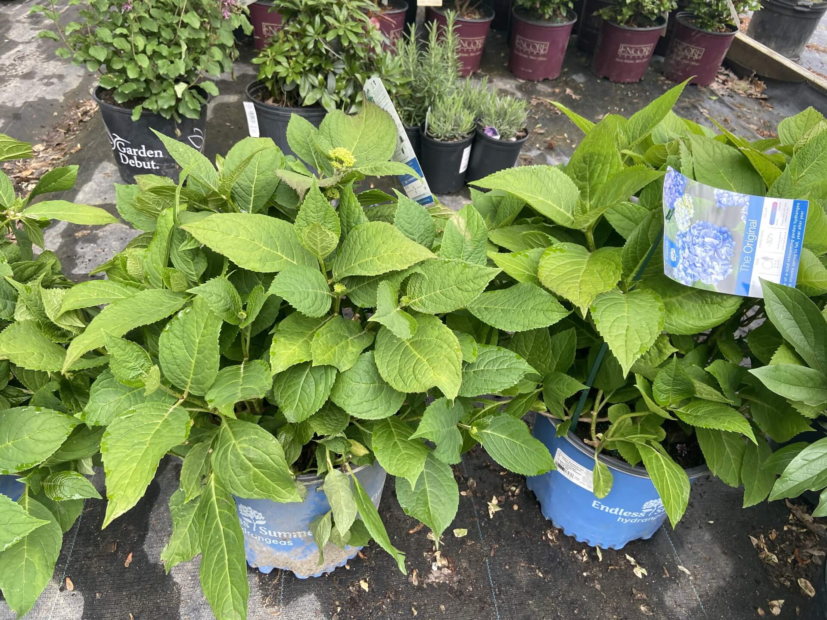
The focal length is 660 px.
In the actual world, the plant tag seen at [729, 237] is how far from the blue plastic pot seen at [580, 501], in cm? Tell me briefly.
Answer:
Looks like 43.1 cm.
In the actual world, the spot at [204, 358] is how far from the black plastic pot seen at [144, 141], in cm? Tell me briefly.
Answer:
Looks like 108.1 cm.
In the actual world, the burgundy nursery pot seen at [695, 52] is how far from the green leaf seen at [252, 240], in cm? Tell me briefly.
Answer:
Looks like 223.0 cm.
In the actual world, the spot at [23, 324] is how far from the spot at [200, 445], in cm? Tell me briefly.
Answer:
Looks like 20.5 cm.
